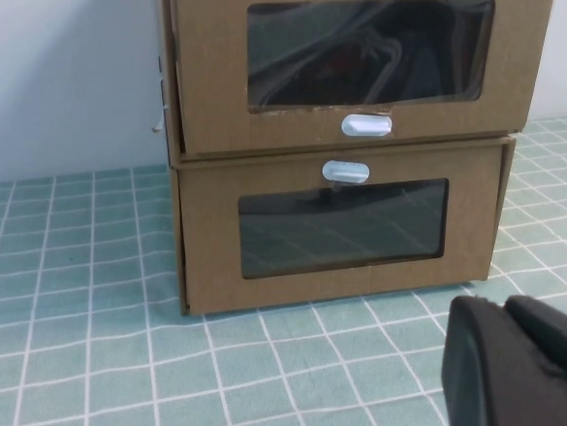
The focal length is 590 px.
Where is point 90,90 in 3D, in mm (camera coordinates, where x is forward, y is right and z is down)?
(700, -230, -146)

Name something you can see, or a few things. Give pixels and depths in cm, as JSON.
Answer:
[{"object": "pale back wall", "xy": [59, 72], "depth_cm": 68.2}]

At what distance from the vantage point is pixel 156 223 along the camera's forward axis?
24.51 inches

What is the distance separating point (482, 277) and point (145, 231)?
33.1cm

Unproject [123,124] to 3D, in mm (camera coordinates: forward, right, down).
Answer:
(727, -199, -110)

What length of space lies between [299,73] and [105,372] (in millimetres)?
259

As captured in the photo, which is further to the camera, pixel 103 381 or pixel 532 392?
pixel 103 381

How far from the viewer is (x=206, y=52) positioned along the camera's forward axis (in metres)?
0.385

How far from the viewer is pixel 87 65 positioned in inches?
27.06

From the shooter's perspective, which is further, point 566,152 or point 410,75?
point 566,152

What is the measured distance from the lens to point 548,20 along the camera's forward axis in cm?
43.0

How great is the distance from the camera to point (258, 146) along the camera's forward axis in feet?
1.386

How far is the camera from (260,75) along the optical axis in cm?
40.1

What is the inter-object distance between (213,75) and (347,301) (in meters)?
0.231

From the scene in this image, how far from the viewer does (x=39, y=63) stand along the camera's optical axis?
26.45 inches

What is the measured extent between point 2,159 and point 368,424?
54.1cm

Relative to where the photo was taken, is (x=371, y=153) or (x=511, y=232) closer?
(x=371, y=153)

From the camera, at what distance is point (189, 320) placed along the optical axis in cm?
48.6
